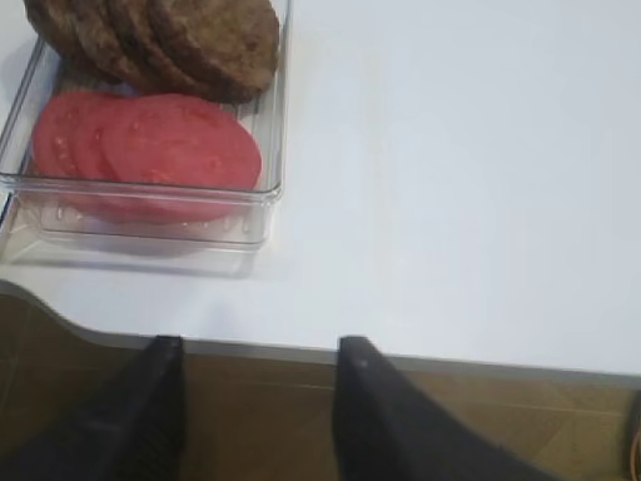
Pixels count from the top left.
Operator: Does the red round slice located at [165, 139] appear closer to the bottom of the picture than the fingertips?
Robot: No.
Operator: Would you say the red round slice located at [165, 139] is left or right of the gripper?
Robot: The answer is left.
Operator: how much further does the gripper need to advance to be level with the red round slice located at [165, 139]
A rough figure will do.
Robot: Looks like 21 cm.
